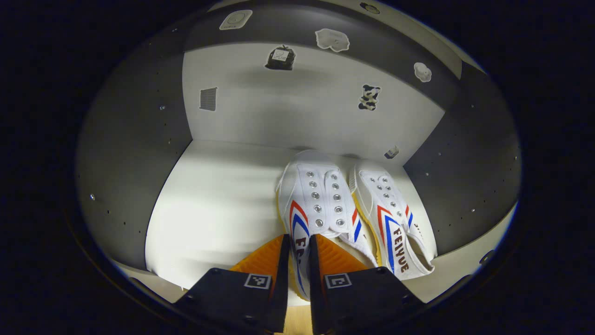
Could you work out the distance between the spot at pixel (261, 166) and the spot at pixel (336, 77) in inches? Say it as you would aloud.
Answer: seven inches
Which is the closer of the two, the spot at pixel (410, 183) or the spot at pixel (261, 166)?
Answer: the spot at pixel (261, 166)
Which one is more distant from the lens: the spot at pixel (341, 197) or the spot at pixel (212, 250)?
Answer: the spot at pixel (341, 197)
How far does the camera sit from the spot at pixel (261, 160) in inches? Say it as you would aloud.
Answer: nine inches
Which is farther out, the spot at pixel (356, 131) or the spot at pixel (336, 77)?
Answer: the spot at pixel (356, 131)
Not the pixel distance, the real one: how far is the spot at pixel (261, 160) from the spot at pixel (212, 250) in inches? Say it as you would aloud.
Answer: six inches
